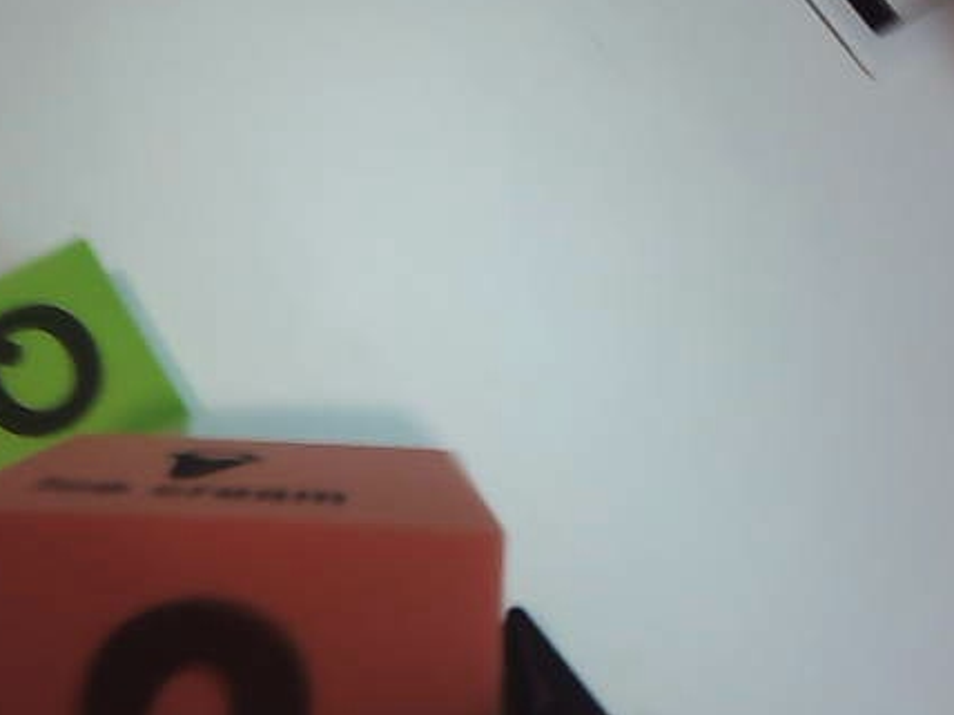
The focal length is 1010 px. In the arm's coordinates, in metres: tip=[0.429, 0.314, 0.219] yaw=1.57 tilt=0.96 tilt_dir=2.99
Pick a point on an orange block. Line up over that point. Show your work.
Orange block: pixel (172, 613)
Spot straight below the gripper: (241, 647)
Offset right in the image ≈ -0.007 m
Offset up in the image ≈ 0.002 m
Image right, in the arm's axes = (cos(yaw), sin(yaw)) = (cos(1.57), sin(1.57)) = (0.001, 1.000)
Image up, in the arm's axes = (-sin(yaw), cos(yaw)) = (-1.000, 0.001)
Move = offset right · image right + offset up · image up = -0.007 · (0.001, 1.000) + 0.002 · (-1.000, 0.001) = (-0.002, -0.007) m
Target = tip + move = (0.429, 0.314) + (-0.002, -0.007) = (0.427, 0.307) m
Length of the move = √((-0.002)² + (-0.007)²) = 0.007 m
Already lined up (within 0.02 m)? 0.007 < 0.02, so yes
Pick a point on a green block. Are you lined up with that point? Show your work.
Green block: pixel (39, 357)
Spot straight below the gripper: (241, 647)
Offset right in the image ≈ -0.034 m
Offset up in the image ≈ 0.063 m
Image right, in the arm's axes = (cos(yaw), sin(yaw)) = (cos(1.57), sin(1.57)) = (0.001, 1.000)
Image up, in the arm's axes = (-sin(yaw), cos(yaw)) = (-1.000, 0.001)
Move = offset right · image right + offset up · image up = -0.034 · (0.001, 1.000) + 0.063 · (-1.000, 0.001) = (-0.063, -0.034) m
Target = tip + move = (0.429, 0.314) + (-0.063, -0.034) = (0.366, 0.280) m
Length of the move = √((-0.063)² + (-0.034)²) = 0.072 m
Lined up (within 0.02 m)? 0.072 ≥ 0.02, so no
